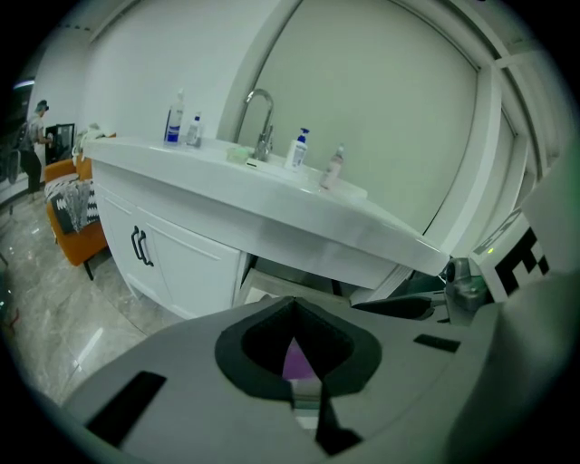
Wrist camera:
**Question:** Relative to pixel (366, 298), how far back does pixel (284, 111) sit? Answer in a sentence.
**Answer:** The offset in depth of pixel (284, 111) relative to pixel (366, 298) is 33.3 centimeters.

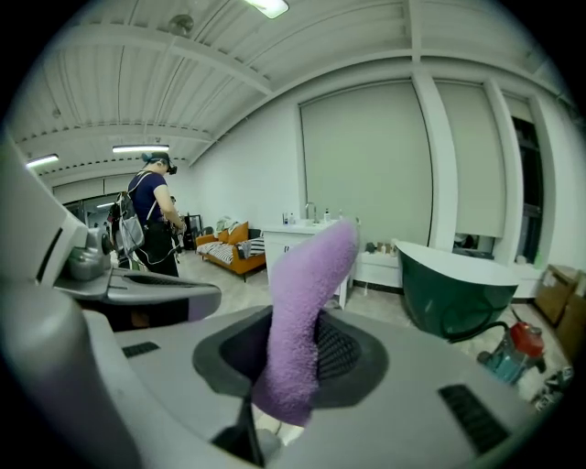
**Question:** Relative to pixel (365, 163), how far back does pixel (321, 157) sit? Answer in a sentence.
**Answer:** The offset in depth of pixel (321, 157) relative to pixel (365, 163) is 27.0 centimeters.

